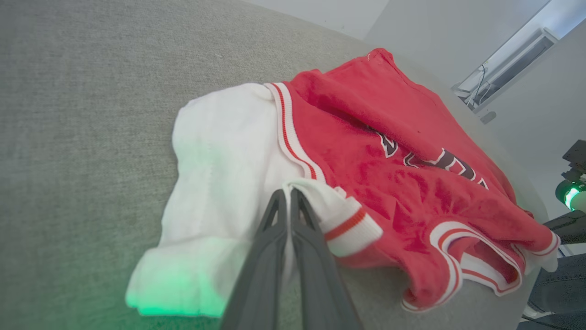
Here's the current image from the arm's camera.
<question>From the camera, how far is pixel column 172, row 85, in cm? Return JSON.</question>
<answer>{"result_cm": 13.6}</answer>
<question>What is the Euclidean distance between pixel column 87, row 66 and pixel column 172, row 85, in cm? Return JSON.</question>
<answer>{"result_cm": 4.5}</answer>
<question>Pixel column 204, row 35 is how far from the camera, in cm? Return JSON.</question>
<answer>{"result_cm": 18.3}</answer>
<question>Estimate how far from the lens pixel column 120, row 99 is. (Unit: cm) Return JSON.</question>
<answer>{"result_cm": 11.7}</answer>
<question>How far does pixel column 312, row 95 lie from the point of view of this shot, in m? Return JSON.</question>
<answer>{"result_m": 0.175}</answer>
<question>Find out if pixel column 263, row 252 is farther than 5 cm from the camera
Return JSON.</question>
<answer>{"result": true}</answer>
